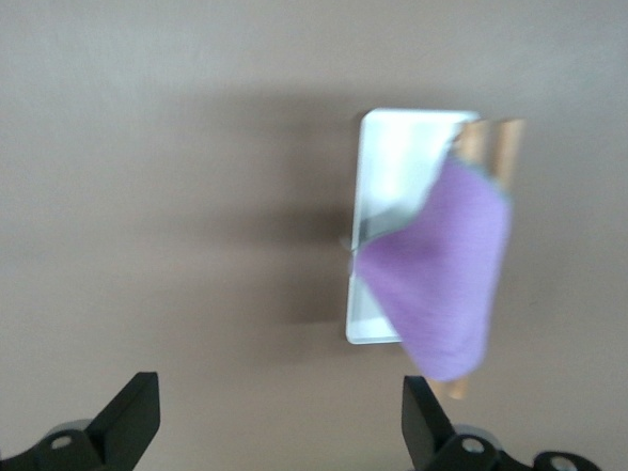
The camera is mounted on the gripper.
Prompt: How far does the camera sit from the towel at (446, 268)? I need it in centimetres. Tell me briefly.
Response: Approximately 28.8 cm.

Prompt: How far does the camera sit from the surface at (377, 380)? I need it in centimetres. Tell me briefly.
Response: Approximately 47.2 cm.

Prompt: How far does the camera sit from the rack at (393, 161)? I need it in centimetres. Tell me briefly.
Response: Approximately 38.5 cm.

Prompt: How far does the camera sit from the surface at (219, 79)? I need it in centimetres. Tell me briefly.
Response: Approximately 34.6 cm.

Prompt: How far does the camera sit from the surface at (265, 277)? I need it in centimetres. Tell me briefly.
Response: Approximately 41.0 cm.

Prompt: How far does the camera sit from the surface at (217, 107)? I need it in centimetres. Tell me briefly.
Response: Approximately 35.3 cm.

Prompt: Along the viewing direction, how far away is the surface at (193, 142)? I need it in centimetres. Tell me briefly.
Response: About 35.9 cm from the camera.

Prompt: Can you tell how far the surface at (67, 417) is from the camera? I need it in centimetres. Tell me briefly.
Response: 42.7 cm from the camera.

